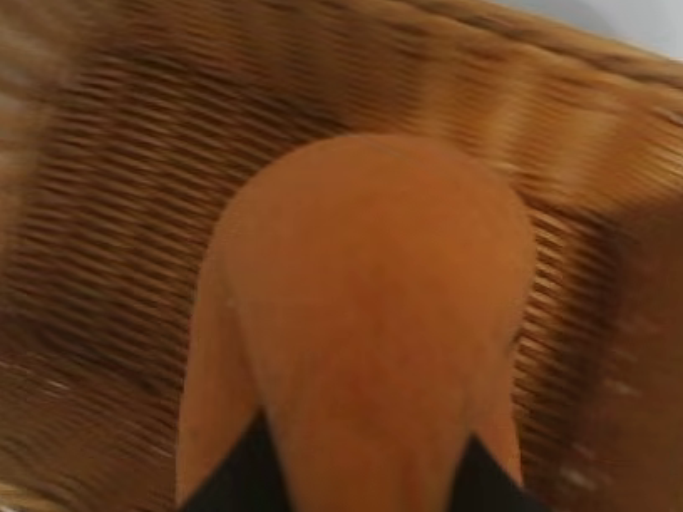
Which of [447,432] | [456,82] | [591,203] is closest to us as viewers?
[447,432]

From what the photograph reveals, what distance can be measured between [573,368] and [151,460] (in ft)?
0.472

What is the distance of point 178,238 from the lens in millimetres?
316

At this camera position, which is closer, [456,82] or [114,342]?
[456,82]

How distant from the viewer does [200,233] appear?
316 mm

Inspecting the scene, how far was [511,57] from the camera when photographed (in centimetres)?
23.7

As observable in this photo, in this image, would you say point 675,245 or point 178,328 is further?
point 178,328

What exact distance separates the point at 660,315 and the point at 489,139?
77 mm

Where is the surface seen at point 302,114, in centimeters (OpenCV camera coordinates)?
(-1.5, -5.3, 31.7)

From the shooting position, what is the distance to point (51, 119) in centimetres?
32.5

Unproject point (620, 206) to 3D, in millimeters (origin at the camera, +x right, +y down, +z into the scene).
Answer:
(94, -17, 288)

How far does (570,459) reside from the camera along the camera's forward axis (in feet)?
0.955

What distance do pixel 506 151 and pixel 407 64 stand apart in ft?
0.170

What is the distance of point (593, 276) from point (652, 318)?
1.38 inches

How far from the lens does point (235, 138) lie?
31.7 centimetres

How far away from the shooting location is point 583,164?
27.6cm

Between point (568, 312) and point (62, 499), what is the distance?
17.3cm

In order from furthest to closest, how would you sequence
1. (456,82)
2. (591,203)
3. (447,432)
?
(591,203) → (456,82) → (447,432)

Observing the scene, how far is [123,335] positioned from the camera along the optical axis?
31.6cm

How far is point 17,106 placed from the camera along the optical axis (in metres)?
0.314

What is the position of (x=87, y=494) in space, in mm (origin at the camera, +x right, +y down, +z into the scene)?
(-71, 67, 249)

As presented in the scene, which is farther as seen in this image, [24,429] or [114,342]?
[114,342]

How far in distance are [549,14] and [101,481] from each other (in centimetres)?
22.2
